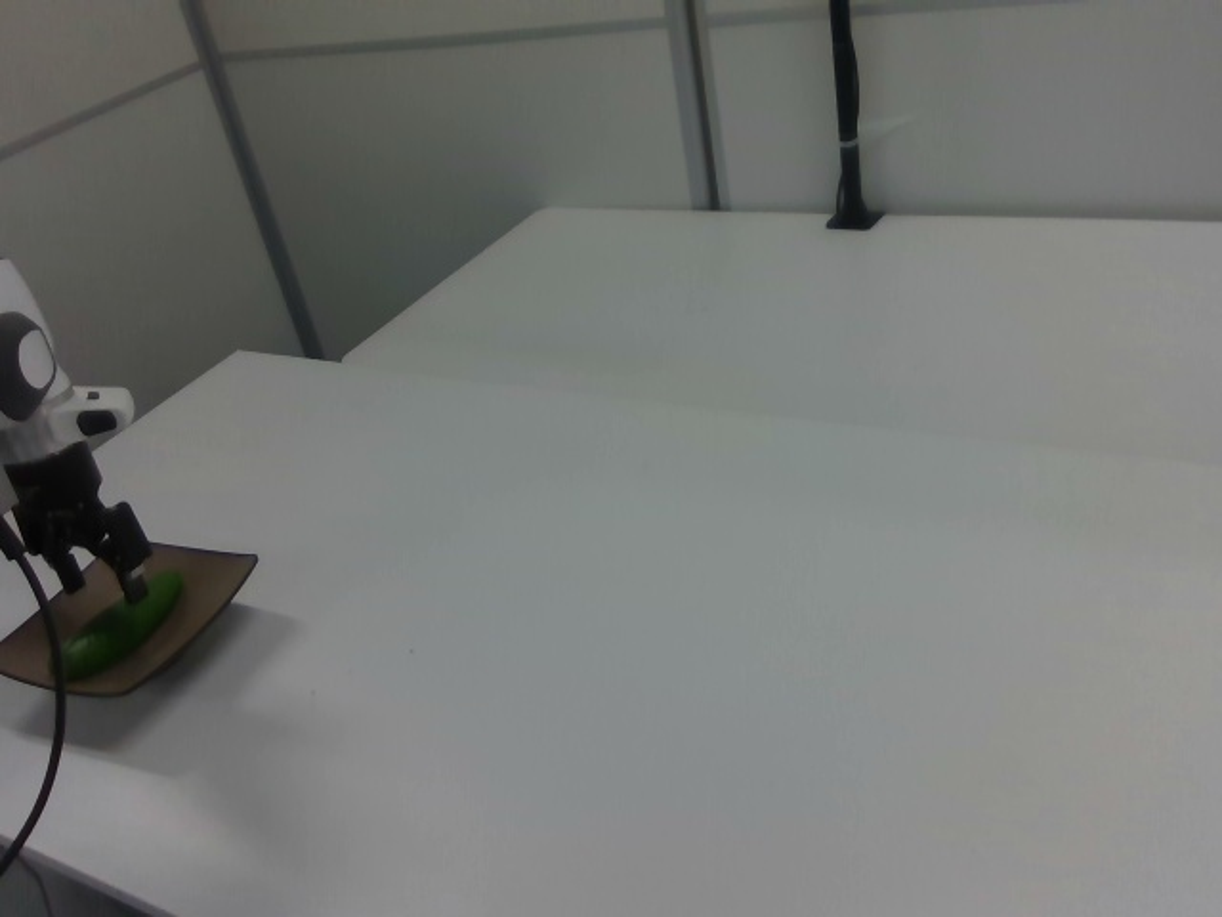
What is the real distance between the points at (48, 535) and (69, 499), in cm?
7.2
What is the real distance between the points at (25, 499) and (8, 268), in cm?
21.4
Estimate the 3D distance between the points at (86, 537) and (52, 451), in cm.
9.1
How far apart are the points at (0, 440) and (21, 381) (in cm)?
12.0
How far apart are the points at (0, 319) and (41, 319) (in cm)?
8.0
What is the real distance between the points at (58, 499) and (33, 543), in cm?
11.1
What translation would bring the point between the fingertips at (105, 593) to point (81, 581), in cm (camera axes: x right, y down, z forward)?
-3.6, -0.9, 2.3
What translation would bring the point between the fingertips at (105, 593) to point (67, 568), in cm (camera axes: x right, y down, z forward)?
-4.2, -2.4, 0.9
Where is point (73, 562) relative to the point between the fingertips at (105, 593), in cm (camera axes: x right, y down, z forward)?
-3.9, -2.9, 1.4
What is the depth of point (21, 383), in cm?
95.0
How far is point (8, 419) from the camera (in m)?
0.954
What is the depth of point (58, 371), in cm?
106.3
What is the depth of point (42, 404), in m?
1.041
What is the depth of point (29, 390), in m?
0.959
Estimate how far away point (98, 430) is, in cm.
107.0
